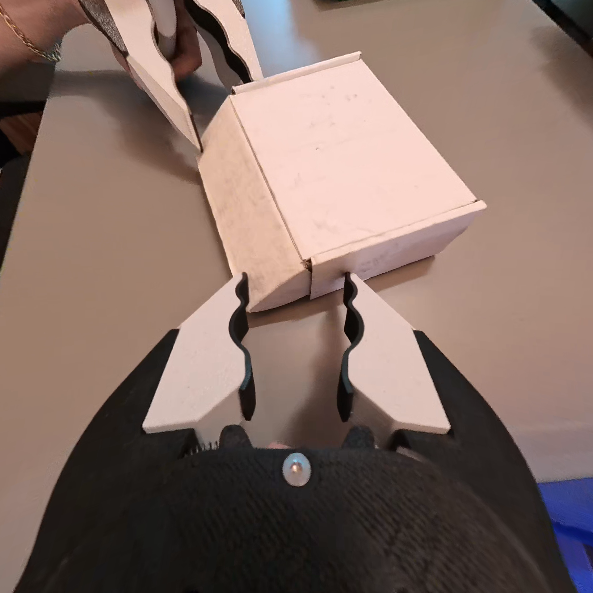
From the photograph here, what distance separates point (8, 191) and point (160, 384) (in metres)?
0.388

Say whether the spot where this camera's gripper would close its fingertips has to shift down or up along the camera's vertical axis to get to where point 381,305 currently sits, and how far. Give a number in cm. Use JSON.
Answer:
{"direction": "down", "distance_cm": 1.8}

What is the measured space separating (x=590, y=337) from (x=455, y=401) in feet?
0.585

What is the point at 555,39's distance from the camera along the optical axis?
0.924 ft

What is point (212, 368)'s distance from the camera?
0.247 ft

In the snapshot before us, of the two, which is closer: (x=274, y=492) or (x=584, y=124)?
(x=274, y=492)

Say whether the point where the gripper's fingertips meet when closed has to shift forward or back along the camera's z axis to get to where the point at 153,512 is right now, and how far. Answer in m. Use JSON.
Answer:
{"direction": "back", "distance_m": 0.109}

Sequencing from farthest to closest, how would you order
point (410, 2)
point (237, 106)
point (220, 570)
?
point (410, 2), point (237, 106), point (220, 570)

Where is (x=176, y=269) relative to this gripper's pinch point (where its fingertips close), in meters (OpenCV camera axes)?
(-0.090, -0.006, 0.035)

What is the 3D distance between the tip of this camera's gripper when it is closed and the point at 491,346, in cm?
13.6

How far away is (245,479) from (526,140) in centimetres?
33.5

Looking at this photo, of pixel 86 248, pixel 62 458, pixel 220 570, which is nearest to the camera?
pixel 220 570

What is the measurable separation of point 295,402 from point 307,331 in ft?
0.147

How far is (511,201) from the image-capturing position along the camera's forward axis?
20.3 centimetres

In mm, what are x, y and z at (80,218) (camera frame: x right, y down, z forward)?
(-179, -65, 206)

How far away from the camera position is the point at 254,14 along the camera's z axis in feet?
1.031

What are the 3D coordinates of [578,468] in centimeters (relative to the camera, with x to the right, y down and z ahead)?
(15.6, 9.5, 13.7)

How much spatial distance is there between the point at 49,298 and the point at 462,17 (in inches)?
20.64

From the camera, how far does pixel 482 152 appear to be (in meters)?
0.224

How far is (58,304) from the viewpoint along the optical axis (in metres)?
0.179

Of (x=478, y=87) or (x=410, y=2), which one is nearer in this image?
(x=478, y=87)

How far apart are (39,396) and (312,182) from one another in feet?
0.702

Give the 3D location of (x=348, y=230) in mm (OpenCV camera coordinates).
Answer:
(28, -35, 132)

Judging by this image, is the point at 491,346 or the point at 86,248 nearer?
the point at 491,346

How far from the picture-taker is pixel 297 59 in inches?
10.98

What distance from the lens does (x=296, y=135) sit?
0.524 ft

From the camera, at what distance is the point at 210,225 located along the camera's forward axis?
0.201 m
